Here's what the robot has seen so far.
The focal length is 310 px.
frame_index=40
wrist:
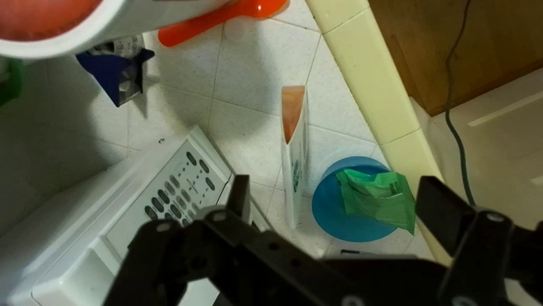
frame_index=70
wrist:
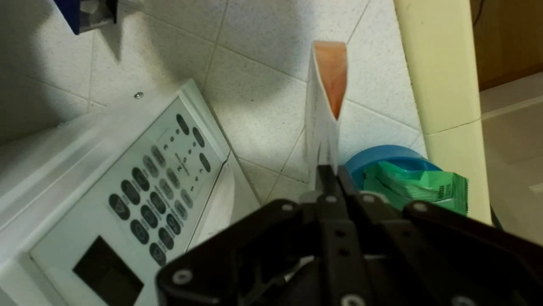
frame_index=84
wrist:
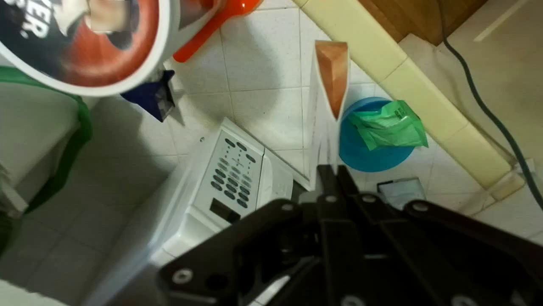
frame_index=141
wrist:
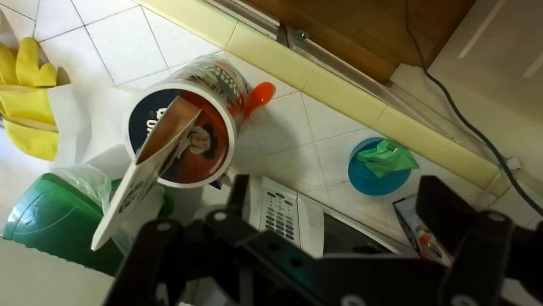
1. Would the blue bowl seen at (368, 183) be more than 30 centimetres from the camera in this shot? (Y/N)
Y
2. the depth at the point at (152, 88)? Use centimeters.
Somewhere near 33.6 centimetres.
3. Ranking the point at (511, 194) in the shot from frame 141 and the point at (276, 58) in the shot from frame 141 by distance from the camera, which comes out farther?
I think the point at (511, 194) in the shot from frame 141.
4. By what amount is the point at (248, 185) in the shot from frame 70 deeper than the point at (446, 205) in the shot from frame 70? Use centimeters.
Around 5.5 centimetres, I think.
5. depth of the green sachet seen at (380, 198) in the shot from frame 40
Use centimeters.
Estimated at 37.4 centimetres.
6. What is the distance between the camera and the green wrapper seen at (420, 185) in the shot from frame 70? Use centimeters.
Approximately 28.2 centimetres.
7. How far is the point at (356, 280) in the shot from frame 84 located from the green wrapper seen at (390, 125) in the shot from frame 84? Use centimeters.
approx 39.6 centimetres
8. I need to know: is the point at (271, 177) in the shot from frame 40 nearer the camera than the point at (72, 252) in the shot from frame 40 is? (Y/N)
N
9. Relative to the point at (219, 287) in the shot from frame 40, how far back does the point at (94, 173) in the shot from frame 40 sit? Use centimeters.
It's 35.9 centimetres farther away.
